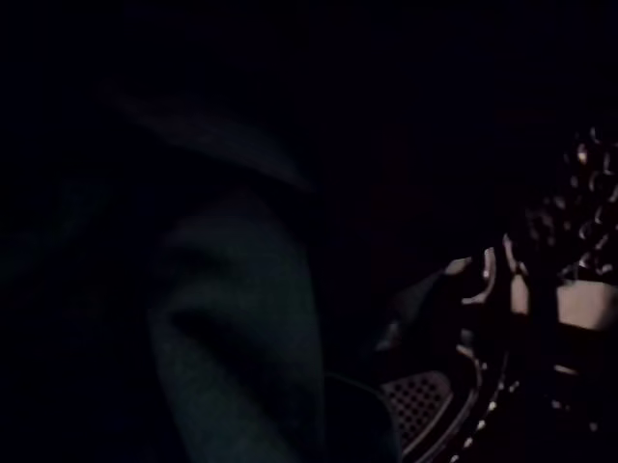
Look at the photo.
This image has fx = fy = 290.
Q1. Depth to the point at (255, 431), please. I need it in cm. Leave out the unit.
A1. 6.5

Q2. Straight-line distance, the point at (288, 301) to the point at (180, 401)? I need it in cm. Leave out the unit.
A2. 3.2

Q3. depth from camera for the point at (180, 401)
I need it in cm. Leave out the unit.
A3. 6.4

Q4. Is the point at (50, 233) less than 4 cm out from the lens? (Y/N)
A4. N.

Q5. What distance is the point at (288, 301) from the camera at? I need it in cm. Leave out the unit.
A5. 7.5

Q6. Is the point at (182, 120) at less than 5 cm from the camera? (Y/N)
A6. N.

Q7. What's farther from the viewpoint: the point at (163, 136) or the point at (183, 377)?
A7. point at (163, 136)

Q8. What's the as-the-crow-flies distance from the point at (163, 136) to the point at (183, 377)? I need it in cm. Leave out the unit.
A8. 6.6

